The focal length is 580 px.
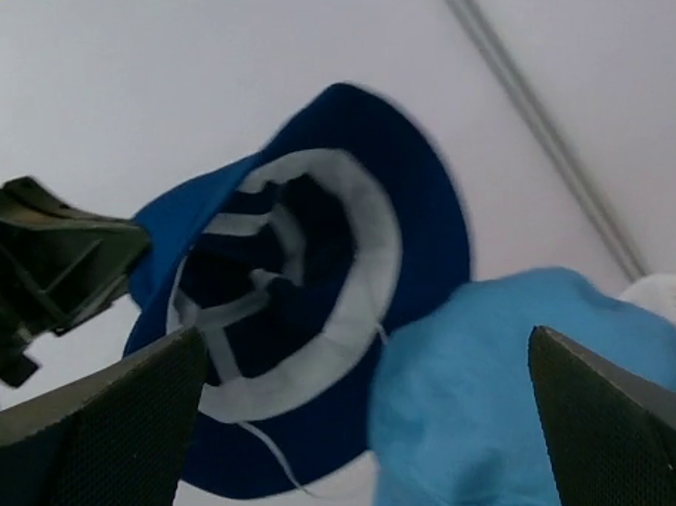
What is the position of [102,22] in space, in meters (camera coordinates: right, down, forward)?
(-0.290, -0.284, 0.734)

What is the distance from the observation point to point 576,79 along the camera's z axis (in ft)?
2.44

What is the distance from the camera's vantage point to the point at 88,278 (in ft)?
1.20

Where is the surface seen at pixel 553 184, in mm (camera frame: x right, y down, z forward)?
(340, -108, 891)

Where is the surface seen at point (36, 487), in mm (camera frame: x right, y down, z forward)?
(-39, 30, 76)

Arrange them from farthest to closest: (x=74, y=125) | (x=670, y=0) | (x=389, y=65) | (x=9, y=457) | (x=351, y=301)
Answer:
(x=389, y=65)
(x=74, y=125)
(x=670, y=0)
(x=351, y=301)
(x=9, y=457)

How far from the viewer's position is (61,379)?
0.74 m

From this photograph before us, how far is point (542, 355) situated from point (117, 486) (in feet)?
0.31

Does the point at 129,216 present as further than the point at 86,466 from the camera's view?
Yes

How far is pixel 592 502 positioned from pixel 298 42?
0.77 m

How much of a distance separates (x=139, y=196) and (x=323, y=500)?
513 millimetres

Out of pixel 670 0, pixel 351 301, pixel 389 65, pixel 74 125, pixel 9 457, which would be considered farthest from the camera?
pixel 389 65

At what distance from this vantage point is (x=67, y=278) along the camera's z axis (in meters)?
0.37

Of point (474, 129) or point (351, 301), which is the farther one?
point (474, 129)

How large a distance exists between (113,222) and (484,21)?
0.65 metres

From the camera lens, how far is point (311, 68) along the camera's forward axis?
79.3 centimetres

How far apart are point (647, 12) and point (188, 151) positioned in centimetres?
56.0

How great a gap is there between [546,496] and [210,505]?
697 millimetres

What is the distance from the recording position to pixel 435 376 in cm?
27.6

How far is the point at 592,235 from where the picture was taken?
915mm

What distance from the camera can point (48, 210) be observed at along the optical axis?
37.6 cm

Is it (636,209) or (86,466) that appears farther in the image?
(636,209)

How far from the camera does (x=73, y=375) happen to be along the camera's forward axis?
74.2cm
